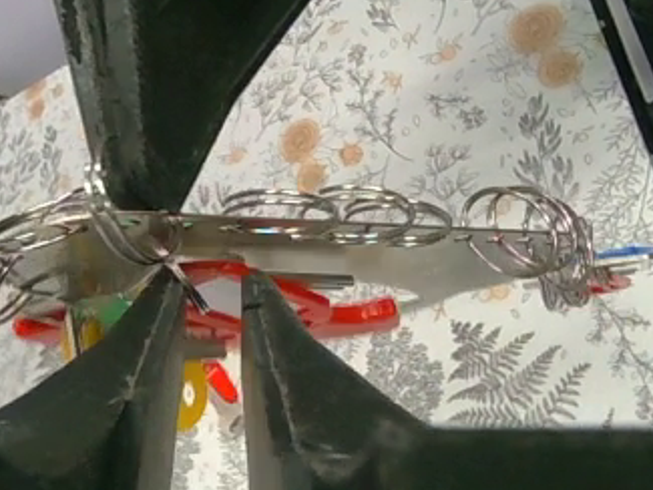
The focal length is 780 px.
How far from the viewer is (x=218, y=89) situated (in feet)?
0.486

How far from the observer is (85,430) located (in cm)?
7.4

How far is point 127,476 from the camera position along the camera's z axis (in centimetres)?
6.5

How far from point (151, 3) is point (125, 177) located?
3.1 centimetres

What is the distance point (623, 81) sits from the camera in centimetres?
53.4

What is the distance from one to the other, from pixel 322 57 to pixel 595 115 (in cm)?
24.3

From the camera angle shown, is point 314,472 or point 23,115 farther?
point 23,115

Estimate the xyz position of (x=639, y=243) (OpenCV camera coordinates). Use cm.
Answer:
(18.4, -0.2, 49.2)

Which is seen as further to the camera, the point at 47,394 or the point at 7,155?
the point at 7,155

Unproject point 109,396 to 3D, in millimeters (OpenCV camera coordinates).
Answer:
(-24, 17, 85)

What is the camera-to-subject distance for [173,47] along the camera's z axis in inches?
5.36

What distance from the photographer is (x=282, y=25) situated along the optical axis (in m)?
0.163

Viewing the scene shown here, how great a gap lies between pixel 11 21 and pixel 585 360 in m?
0.740

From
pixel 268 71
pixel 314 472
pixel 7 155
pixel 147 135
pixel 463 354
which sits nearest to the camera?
pixel 314 472

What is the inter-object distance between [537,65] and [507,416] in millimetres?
244

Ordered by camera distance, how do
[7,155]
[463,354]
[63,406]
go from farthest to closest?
[7,155] → [463,354] → [63,406]

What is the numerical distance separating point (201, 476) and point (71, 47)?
514 millimetres

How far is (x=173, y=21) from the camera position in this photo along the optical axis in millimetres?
137

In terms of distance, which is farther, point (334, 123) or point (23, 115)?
point (23, 115)

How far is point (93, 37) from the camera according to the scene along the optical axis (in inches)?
5.09

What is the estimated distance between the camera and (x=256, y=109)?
699 millimetres

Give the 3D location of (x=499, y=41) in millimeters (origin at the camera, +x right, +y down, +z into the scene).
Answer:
(126, -151, 589)

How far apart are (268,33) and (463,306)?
0.397 metres
